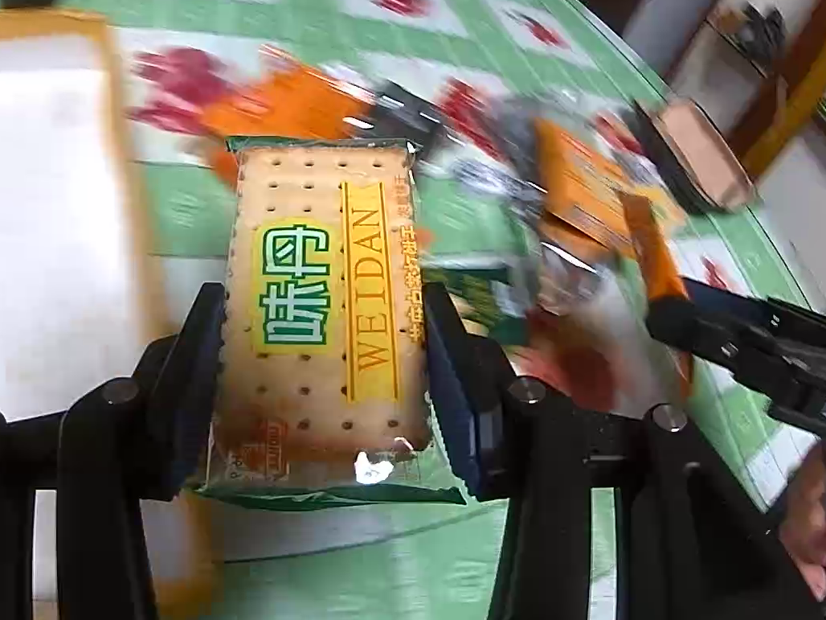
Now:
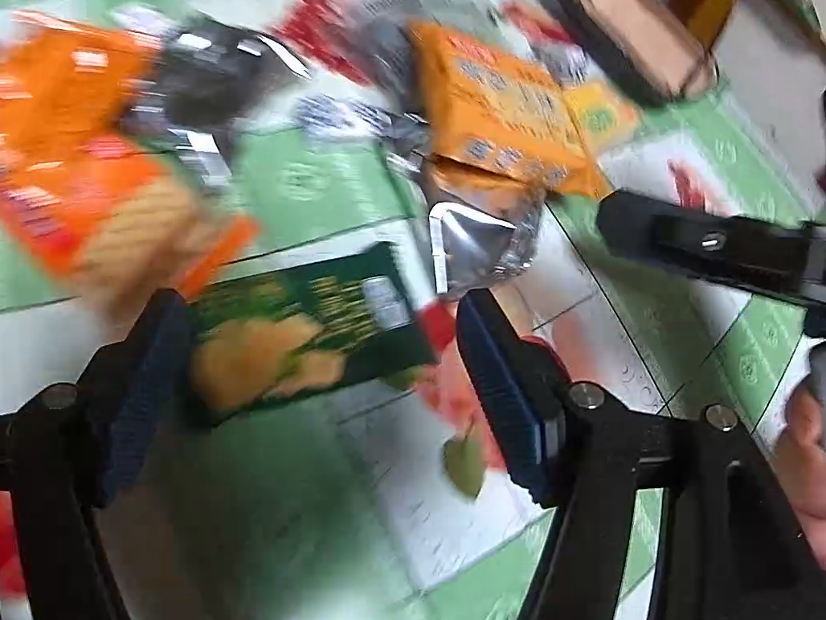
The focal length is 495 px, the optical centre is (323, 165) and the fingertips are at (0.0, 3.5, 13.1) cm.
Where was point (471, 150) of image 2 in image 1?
[573, 214]
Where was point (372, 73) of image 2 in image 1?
[504, 151]
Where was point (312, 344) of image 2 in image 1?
[467, 315]
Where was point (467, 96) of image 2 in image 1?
[574, 177]
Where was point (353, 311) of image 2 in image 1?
[488, 300]
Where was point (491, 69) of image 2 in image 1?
[588, 162]
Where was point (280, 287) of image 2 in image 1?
[445, 276]
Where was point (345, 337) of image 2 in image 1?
[486, 315]
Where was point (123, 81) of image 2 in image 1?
[346, 118]
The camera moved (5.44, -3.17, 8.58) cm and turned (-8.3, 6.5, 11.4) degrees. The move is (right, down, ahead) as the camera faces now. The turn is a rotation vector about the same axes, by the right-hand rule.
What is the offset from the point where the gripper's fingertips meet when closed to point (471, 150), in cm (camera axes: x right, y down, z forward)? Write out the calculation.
Same point in image 1: (573, 214)
Lens distortion: noticeable, but triangulation still works here
Without the rotation = (573, 214) rotated by (8.3, -6.5, -11.4) degrees = (504, 99)
Parallax in y = 99 - 150 = -51 px
Pixels from centre = 99 - 165 = -66 px
Depth = (focal length × move down - pixels from centre × move ahead) / parallax = (495 × (-3.17) - (-66) × 8.58) / (-51) = (-1569.15 - (-566.28)) / (-51) = -1002.87 / (-51) = 19.7 cm
Right of the camera = (x - centre x) × depth / focal length = (471 - 323) × 19.7 / 495 = 5.9 cm
Down from the camera = (y - centre y) × depth / focal length = (150 - 165) × 19.7 / 495 = -0.6 cm
From the fingertips = (right, down, depth) - fingertips = (5.9, -0.6, 19.7) - (0.0, 3.5, 13.1) = (5.9, -4.1, 6.6) cm
Between the fingers? no
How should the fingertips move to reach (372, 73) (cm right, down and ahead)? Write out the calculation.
Same point in image 1: (504, 151)
Lens distortion: too large to triangulate
Estimated depth ≈ 26.4 cm
Right of the camera = (x - centre x) × depth / focal length = (372 - 323) × 26.4 / 495 = 2.6 cm
Down from the camera = (y - centre y) × depth / focal length = (73 - 165) × 26.4 / 495 = -4.9 cm
From the fingertips = (right, down, depth) - fingertips = (2.6, -4.9, 26.4) - (0.0, 3.5, 13.1) = (2.6, -8.4, 13.3) cm
Between the fingers? no
